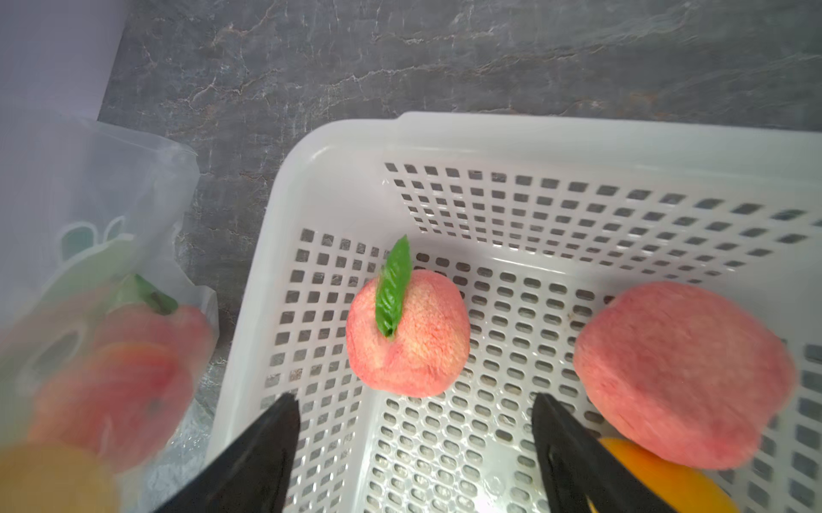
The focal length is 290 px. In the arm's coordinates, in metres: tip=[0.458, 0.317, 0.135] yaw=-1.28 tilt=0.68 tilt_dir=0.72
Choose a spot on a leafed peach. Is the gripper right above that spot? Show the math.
Leafed peach: pixel (414, 341)
Spot straight below the gripper: (448, 373)
Offset right in the picture ≈ -0.015 m
Offset up in the picture ≈ 0.015 m
Picture right, in the arm's axes = (cos(yaw), sin(yaw)) = (cos(-1.28), sin(-1.28)) = (0.287, -0.958)
Picture up, in the arm's axes = (-sin(yaw), cos(yaw)) = (0.958, 0.287)
Move = offset right * picture right + offset up * picture up = -0.015 * (0.287, -0.958) + 0.015 * (0.958, 0.287) = (0.010, 0.019) m
New position = tip + move = (0.458, 0.317) + (0.010, 0.019) = (0.468, 0.336) m
Distance to move = sqrt(0.010^2 + 0.019^2) = 0.021 m
Lined up (within 0.02 m)? 0.021 >= 0.02, so no
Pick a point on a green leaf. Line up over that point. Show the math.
Green leaf: pixel (393, 289)
Spot straight below the gripper: (448, 373)
Offset right in the picture ≈ -0.027 m
Offset up in the picture ≈ 0.039 m
Picture right, in the arm's axes = (cos(yaw), sin(yaw)) = (cos(-1.28), sin(-1.28)) = (0.287, -0.958)
Picture up, in the arm's axes = (-sin(yaw), cos(yaw)) = (0.958, 0.287)
Move = offset right * picture right + offset up * picture up = -0.027 * (0.287, -0.958) + 0.039 * (0.958, 0.287) = (0.030, 0.037) m
New position = tip + move = (0.458, 0.317) + (0.030, 0.037) = (0.488, 0.354) m
Distance to move = sqrt(0.030^2 + 0.037^2) = 0.048 m
Already lined up (within 0.02 m)? 0.048 >= 0.02, so no
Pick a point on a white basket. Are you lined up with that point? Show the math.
White basket: pixel (489, 128)
Spot straight below the gripper: (448, 373)
Offset right in the picture ≈ 0.026 m
Offset up in the picture ≈ 0.095 m
Picture right, in the arm's axes = (cos(yaw), sin(yaw)) = (cos(-1.28), sin(-1.28)) = (0.287, -0.958)
Picture up, in the arm's axes = (-sin(yaw), cos(yaw)) = (0.958, 0.287)
Move = offset right * picture right + offset up * picture up = 0.026 * (0.287, -0.958) + 0.095 * (0.958, 0.287) = (0.098, 0.002) m
New position = tip + move = (0.458, 0.317) + (0.098, 0.002) = (0.556, 0.319) m
Distance to move = sqrt(0.098^2 + 0.002^2) = 0.098 m
Lined up (within 0.02 m)? 0.098 >= 0.02, so no
